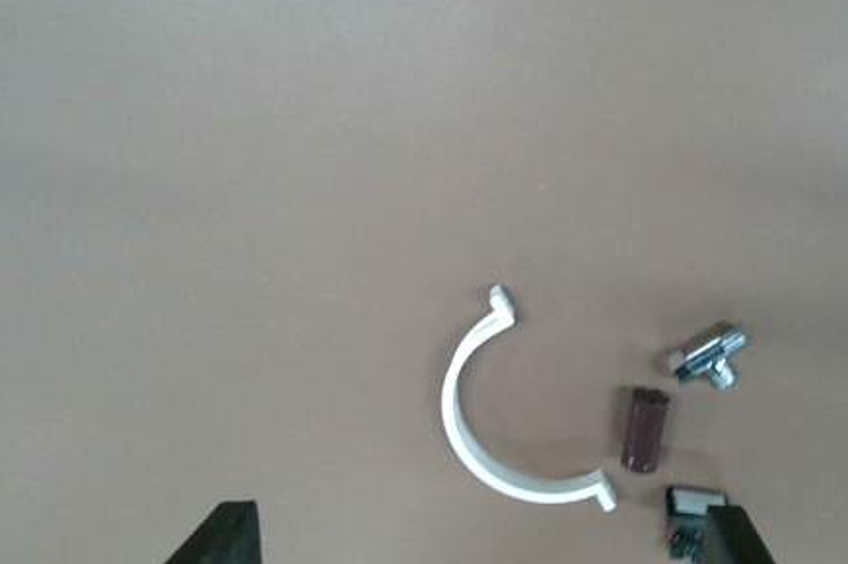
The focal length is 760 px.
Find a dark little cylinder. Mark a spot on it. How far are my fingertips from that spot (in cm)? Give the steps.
Where the fingertips would meet: pixel (482, 548), depth ≈ 16.4 cm
Dark little cylinder: pixel (646, 421), depth ≈ 57.6 cm
Forward = object depth − fingertip depth = 57.6 − 16.4 = 41.2 cm
Right of the fingertips ≈ 10.0 cm
Down from the fingertips ≈ 5.8 cm
Straight-line distance = √(forward² + right² + down²) = √(41.2² + 10.0² + 5.8²) = 42.8 cm
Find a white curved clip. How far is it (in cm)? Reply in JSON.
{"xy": [533, 489], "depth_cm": 60.7}
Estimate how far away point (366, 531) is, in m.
0.646
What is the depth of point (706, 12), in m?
0.523
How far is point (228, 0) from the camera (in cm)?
54.4
